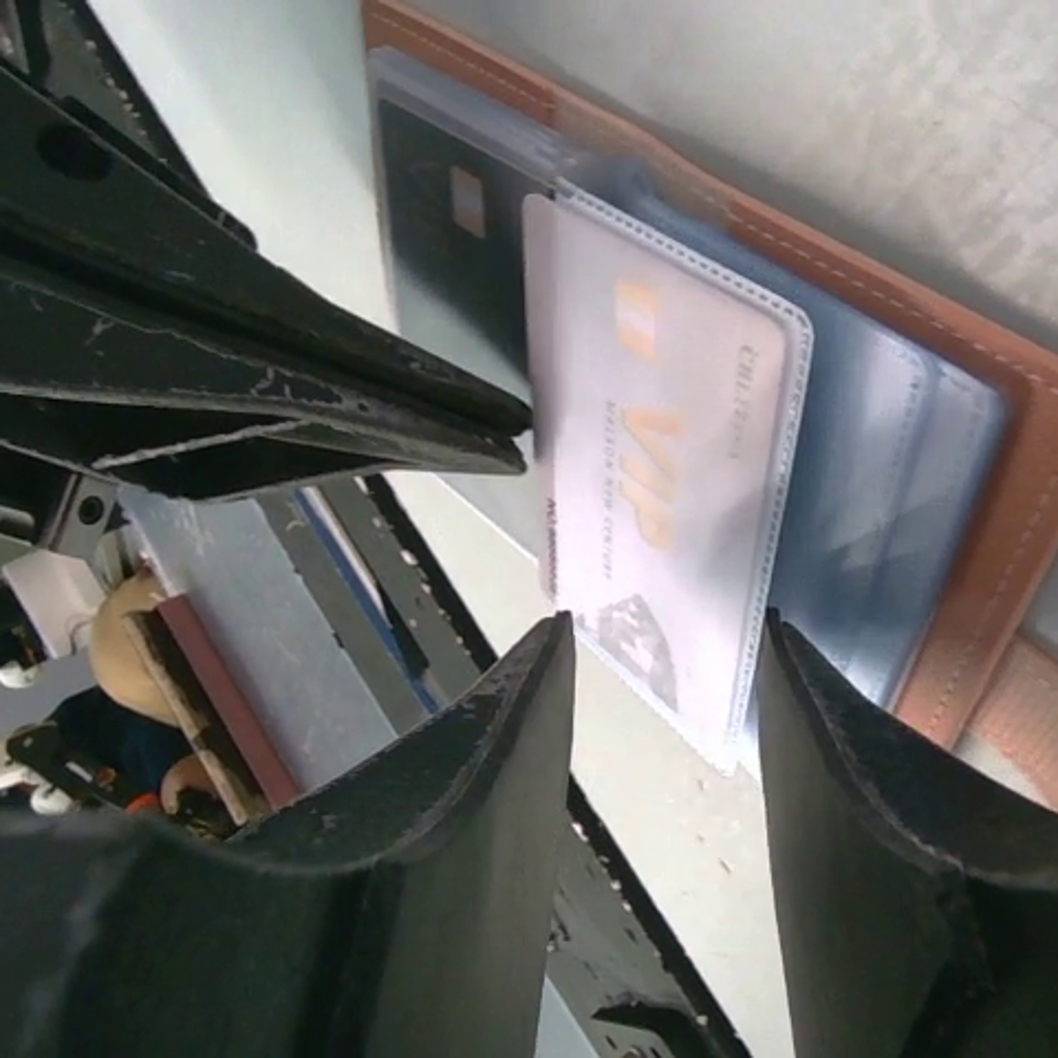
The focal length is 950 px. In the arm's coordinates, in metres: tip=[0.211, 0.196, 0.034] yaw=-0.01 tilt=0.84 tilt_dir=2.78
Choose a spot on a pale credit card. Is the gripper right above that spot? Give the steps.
Pale credit card: pixel (668, 347)
Going straight down, the gripper lands at: (720, 600)
Error right in the picture ≈ -0.012 m
Error up in the picture ≈ 0.041 m
Picture right, in the arm's axes = (cos(yaw), sin(yaw)) = (cos(-0.01), sin(-0.01)) = (1.000, -0.010)
Picture up, in the arm's axes = (-sin(yaw), cos(yaw)) = (0.010, 1.000)
Move = error right × picture right + error up × picture up = -0.012 × (1.000, -0.010) + 0.041 × (0.010, 1.000) = (-0.012, 0.041) m
New position = tip + move = (0.211, 0.196) + (-0.012, 0.041) = (0.199, 0.237) m
Length of the move = √((-0.012)² + 0.041²) = 0.043 m
Lined up (within 0.02 m)? 0.043 ≥ 0.02, so no
